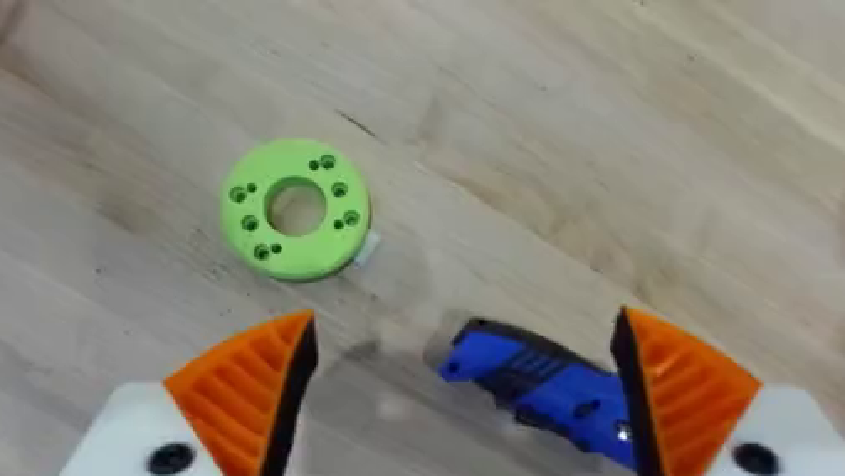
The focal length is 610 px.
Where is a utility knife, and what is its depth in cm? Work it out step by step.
Location: (535, 386)
Edge pixels: (532, 425), (570, 350)
Size in pixels = sqrt((570 - 532)^2 + (425 - 350)^2) = 84 px
Actual size ≈ 5.1 cm
Distance = focal length * actual size / size in pixels = 610 * 5.1 / 84 = 37.0 cm
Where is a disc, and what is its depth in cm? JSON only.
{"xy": [296, 209], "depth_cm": 39.4}
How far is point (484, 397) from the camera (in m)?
0.40
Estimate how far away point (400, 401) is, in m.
0.39
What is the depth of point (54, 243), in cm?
37.3
